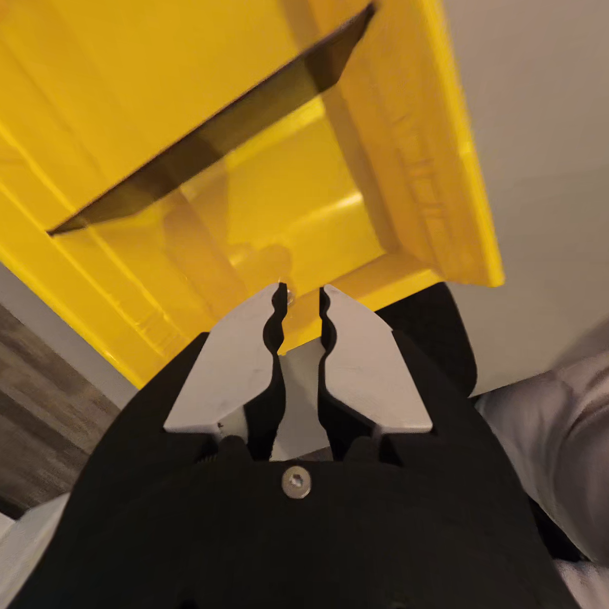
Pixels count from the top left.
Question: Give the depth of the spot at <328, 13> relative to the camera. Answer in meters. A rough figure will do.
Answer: 0.14 meters

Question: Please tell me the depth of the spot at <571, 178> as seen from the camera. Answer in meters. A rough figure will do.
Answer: 0.20 meters

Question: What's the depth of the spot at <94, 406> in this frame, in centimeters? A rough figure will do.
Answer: 128 centimeters

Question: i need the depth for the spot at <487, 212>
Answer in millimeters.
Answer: 117 millimeters

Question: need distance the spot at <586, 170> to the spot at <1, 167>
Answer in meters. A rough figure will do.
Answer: 0.39 meters

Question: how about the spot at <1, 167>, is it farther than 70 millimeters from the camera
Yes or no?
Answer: Yes

